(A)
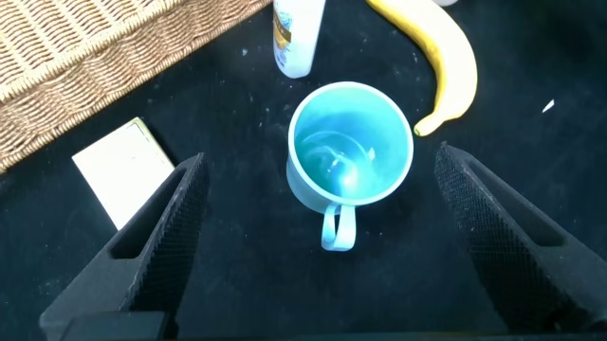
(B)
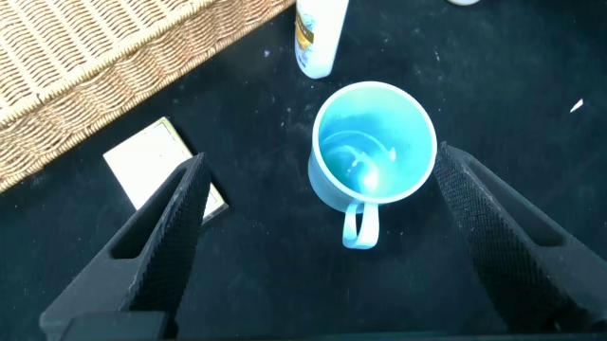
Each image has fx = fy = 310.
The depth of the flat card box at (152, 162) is 10.3 inches.
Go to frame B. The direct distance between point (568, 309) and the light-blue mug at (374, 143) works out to 7.7 inches.
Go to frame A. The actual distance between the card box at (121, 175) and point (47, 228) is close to 2.9 inches.
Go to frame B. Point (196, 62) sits 11.8 inches from the camera.
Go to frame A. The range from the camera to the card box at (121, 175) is 9.8 inches.
